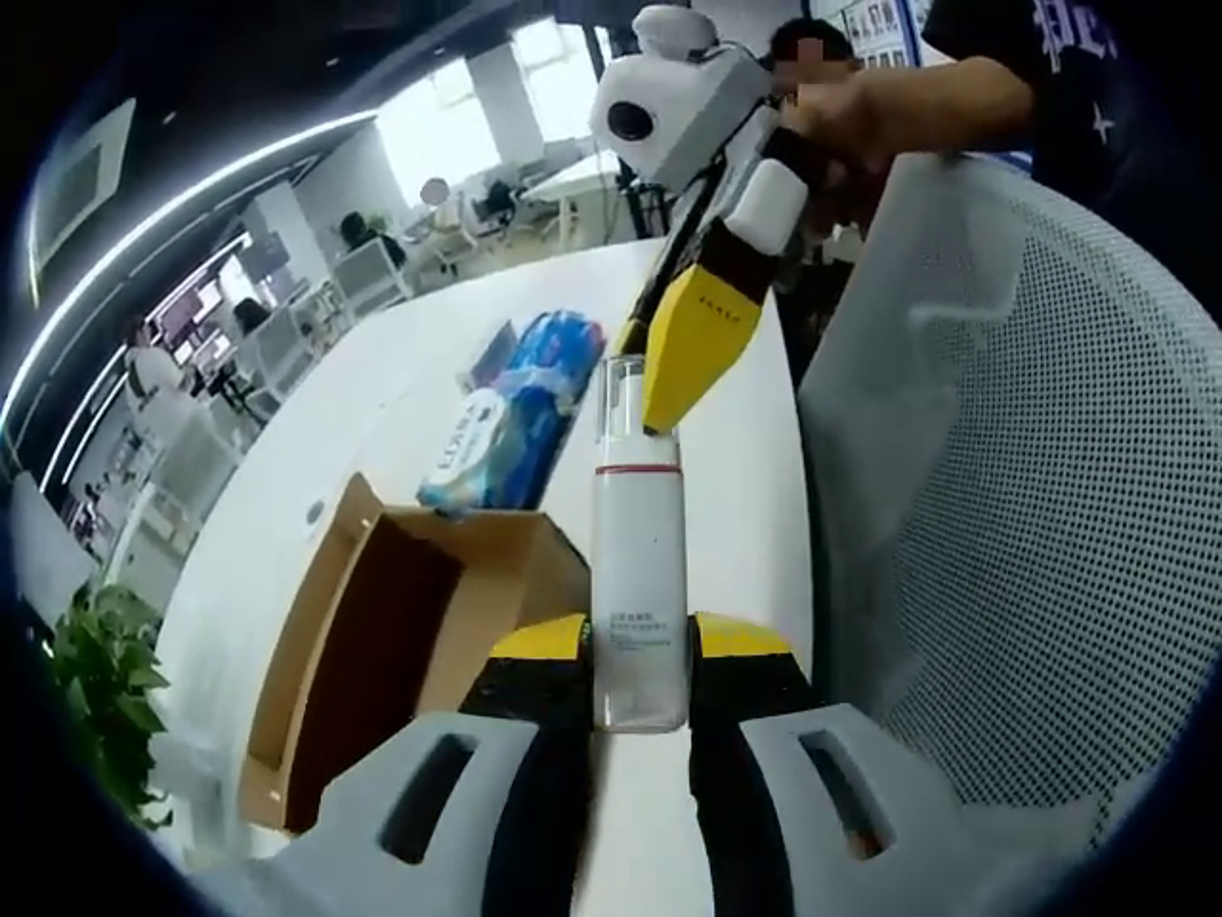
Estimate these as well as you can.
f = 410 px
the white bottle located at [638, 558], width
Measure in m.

About 0.026 metres, judging by the image.

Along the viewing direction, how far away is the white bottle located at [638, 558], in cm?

The depth is 11.3 centimetres.

